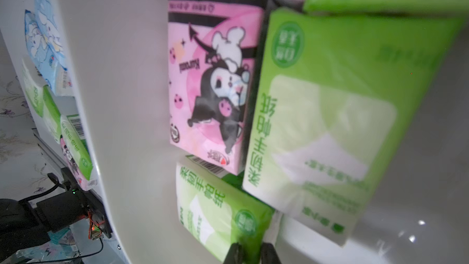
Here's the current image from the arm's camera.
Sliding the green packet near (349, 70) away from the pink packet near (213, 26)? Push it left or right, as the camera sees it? right
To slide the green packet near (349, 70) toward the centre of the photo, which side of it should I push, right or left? right
